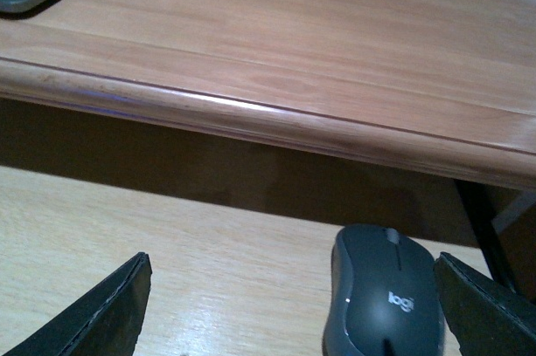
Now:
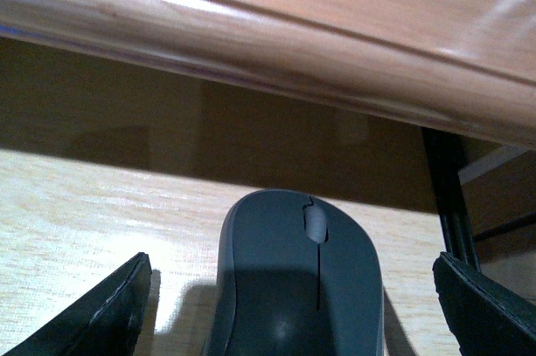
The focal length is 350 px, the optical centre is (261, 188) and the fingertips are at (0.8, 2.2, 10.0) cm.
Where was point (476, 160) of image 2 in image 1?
[503, 209]
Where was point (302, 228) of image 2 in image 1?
[385, 237]
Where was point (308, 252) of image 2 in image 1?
[390, 247]
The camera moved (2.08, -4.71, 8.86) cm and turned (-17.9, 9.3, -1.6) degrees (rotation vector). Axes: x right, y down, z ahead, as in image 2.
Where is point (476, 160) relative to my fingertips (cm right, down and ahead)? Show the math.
Match in image 1: (503, 209)
Lens distortion: small
Corrected for the turn = (503, 209) rotated by (17.9, -9.3, 1.6) degrees = (433, 106)
Shift in y = 106 − 160 = -54 px
Pixels from centre = 106 − 188 = -82 px
Depth = (focal length × move down − pixels from centre × move ahead) / shift = (350 × (-4.71) − (-82) × 8.86) / (-54) = (-1648.5 − (-726.52)) / (-54) = -921.98 / (-54) = 17.1 cm
Right of the camera ≈ 10.7 cm
Down from the camera ≈ -1.4 cm
Offset = (right, down, depth) − fingertips = (10.7, -1.4, 17.1) − (0.8, 2.2, 10.0) = (9.9, -3.6, 7.1) cm
Between the fingers? no
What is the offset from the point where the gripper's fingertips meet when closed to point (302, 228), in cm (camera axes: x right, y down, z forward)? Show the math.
Match in image 1: (385, 237)
Lens distortion: small
Corrected for the turn = (385, 237) rotated by (17.9, -9.3, 1.6) degrees = (324, 129)
Shift in y = 129 − 228 = -99 px
Pixels from centre = 129 − 188 = -59 px
Depth = (focal length × move down − pixels from centre × move ahead) / shift = (350 × (-4.71) − (-59) × 8.86) / (-99) = (-1648.5 − (-522.74)) / (-99) = -1125.76 / (-99) = 11.4 cm
Right of the camera = (x − centre x) × depth / focal length = (302 − 261) × 11.4 / 350 = 1.3 cm
Down from the camera = (y − centre y) × depth / focal length = (228 − 188) × 11.4 / 350 = 1.3 cm
Offset = (right, down, depth) − fingertips = (1.3, 1.3, 11.4) − (0.8, 2.2, 10.0) = (0.5, -0.9, 1.4) cm
Between the fingers? no
